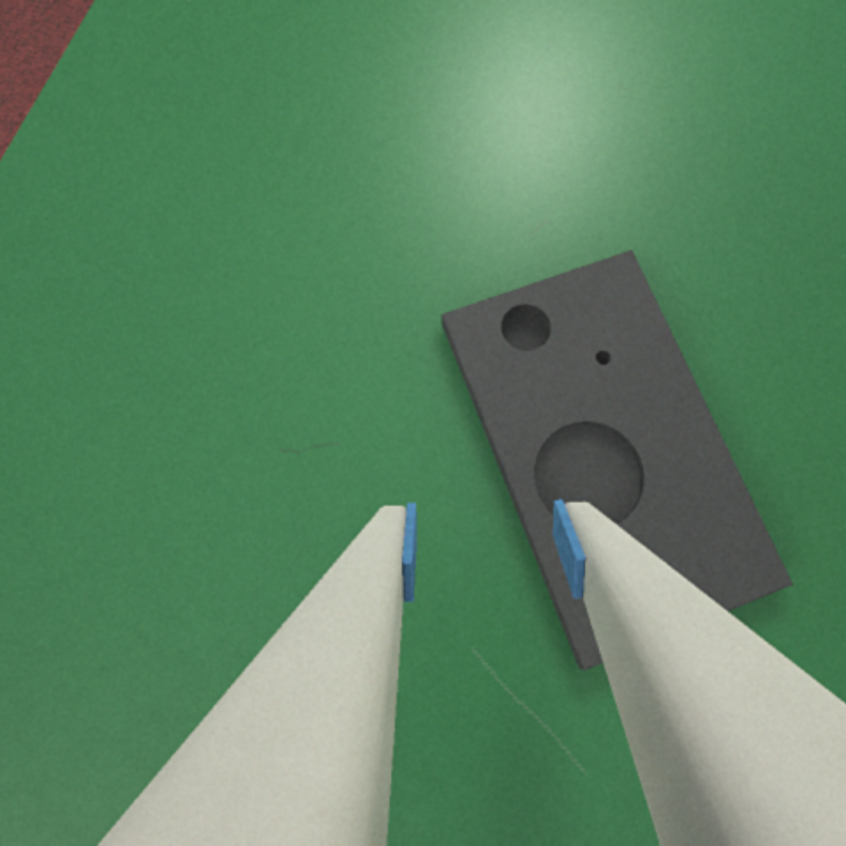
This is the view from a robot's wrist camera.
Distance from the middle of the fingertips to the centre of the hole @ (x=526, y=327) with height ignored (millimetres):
63 mm
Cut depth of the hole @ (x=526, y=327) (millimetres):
7 mm
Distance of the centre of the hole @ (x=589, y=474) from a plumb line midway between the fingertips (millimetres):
36 mm
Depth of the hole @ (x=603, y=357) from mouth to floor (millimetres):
4 mm
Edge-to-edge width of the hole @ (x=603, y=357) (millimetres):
5 mm
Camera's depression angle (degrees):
75 deg
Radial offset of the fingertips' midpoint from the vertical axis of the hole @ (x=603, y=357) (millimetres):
64 mm
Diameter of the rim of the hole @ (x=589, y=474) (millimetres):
32 mm
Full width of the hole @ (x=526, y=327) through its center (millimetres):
15 mm
